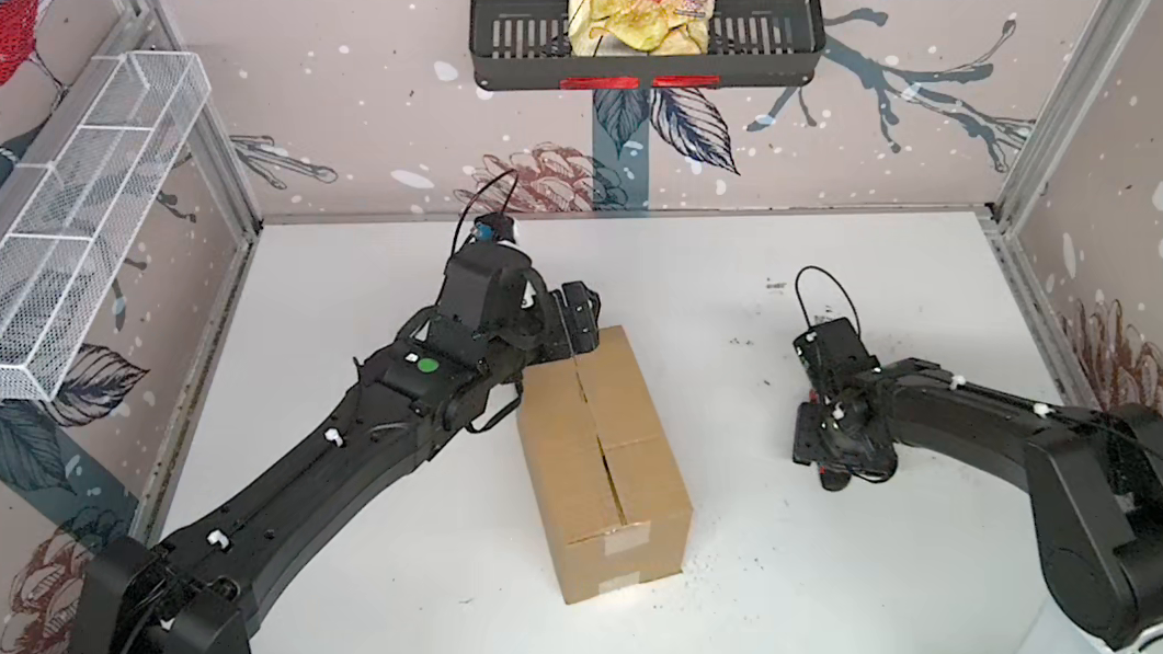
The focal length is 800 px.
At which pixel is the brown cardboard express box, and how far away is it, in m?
(616, 501), 0.763 m
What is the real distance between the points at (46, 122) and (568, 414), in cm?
62.4
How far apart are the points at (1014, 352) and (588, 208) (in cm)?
64.5
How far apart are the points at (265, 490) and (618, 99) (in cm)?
79.3
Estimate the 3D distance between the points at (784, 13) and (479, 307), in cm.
58.9
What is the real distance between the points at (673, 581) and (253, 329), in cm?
67.4
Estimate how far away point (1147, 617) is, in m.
0.480
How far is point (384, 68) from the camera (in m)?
1.086
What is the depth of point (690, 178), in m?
1.251
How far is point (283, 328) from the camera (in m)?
1.107
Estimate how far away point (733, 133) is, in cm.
117.9
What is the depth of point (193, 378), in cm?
111.1
